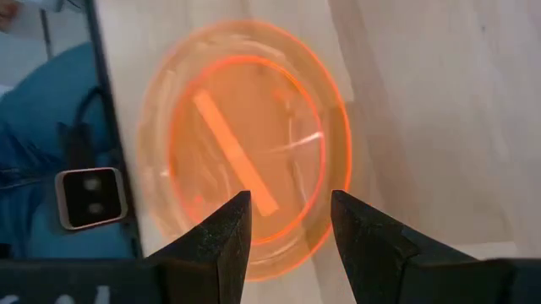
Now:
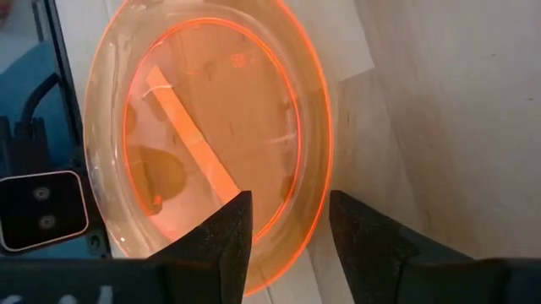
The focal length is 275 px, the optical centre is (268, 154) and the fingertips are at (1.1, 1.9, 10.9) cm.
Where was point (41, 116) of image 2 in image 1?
[87, 121]
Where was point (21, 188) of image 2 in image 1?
[77, 180]
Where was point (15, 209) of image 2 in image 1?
[74, 196]
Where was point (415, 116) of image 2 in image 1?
[385, 138]
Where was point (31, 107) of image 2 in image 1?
[79, 114]
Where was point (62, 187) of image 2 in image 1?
[105, 181]
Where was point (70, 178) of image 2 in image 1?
[111, 174]
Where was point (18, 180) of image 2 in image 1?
[75, 173]
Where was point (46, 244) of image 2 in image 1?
[94, 226]
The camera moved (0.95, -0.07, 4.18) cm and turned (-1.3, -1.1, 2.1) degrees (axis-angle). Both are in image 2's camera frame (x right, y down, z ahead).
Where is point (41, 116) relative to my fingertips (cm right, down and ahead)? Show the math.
Same point in image 1: (87, 121)
Lens distortion: small
With the camera's turn undone = (87, 121) rotated by (1.3, 1.1, -2.1) degrees = (93, 122)
Parallax in x = 93 - 41 = 52 px
Pixels from centre = 93 - 268 = -175 px
Depth = (focal length · move right - pixels from centre · move ahead) / parallax = (275 · 0.95 - (-175) · 4.18) / 52 = (261.25 - (-731.5)) / 52 = 992.75 / 52 = 19.1 cm
Right of the camera = (x - centre x) · depth / focal length = (41 - 268) · 19.1 / 275 = -15.8 cm
Down from the camera = (y - centre y) · depth / focal length = (116 - 154) · 19.1 / 275 = -2.6 cm
Offset = (right, down, depth) - fingertips = (-15.8, -2.6, 19.1) - (1.1, 1.9, 10.9) = (-16.9, -4.5, 8.2) cm
Between the fingers? no
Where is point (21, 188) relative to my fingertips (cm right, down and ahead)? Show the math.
Same point in image 1: (77, 180)
Lens distortion: small
With the camera's turn undone = (77, 180) rotated by (1.3, 1.1, -2.1) degrees = (86, 180)
Parallax in x = 86 - 21 = 65 px
Pixels from centre = 86 - 268 = -182 px
Depth = (focal length · move right - pixels from centre · move ahead) / parallax = (275 · 0.95 - (-182) · 4.18) / 65 = (261.25 - (-760.76)) / 65 = 1022.01 / 65 = 15.7 cm
Right of the camera ≈ -14.3 cm
Down from the camera ≈ 2.0 cm
Offset = (right, down, depth) - fingertips = (-14.3, 2.0, 15.7) - (1.1, 1.9, 10.9) = (-15.4, 0.1, 4.8) cm
Between the fingers? no
